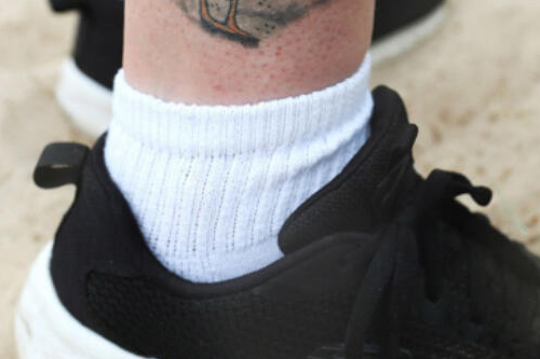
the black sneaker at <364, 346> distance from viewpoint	48.5 centimeters
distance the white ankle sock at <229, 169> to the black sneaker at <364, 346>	8.3 centimeters
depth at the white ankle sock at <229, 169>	48.3 centimeters
